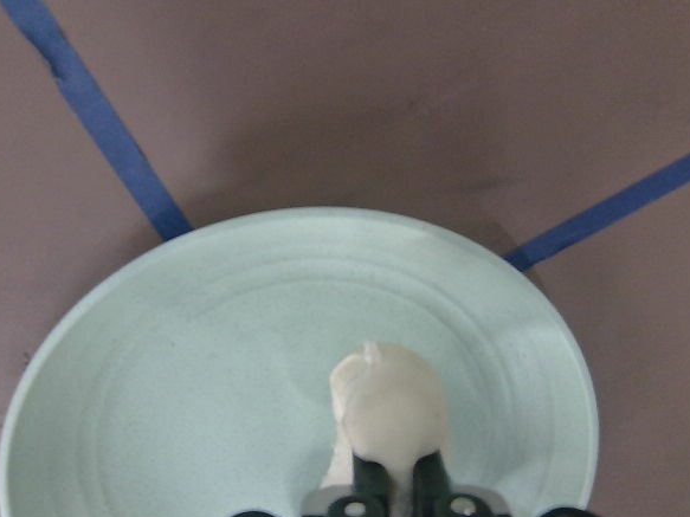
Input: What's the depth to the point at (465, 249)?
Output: 0.163 m.
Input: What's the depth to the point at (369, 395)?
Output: 0.157 m.
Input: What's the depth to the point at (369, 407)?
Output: 0.152 m.
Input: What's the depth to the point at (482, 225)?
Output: 0.189 m.
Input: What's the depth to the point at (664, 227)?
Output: 0.199 m.
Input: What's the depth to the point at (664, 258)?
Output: 0.203 m.
